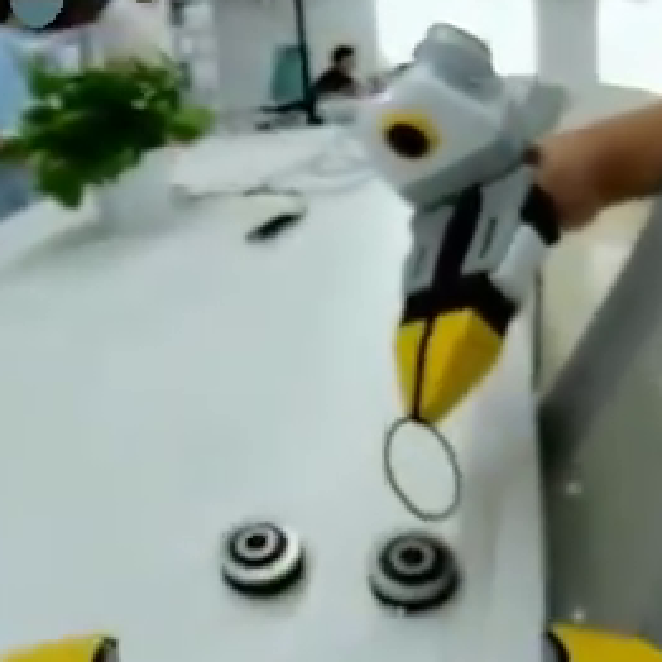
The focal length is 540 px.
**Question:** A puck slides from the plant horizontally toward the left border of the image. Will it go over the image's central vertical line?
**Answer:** no

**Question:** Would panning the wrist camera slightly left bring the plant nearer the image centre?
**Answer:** yes

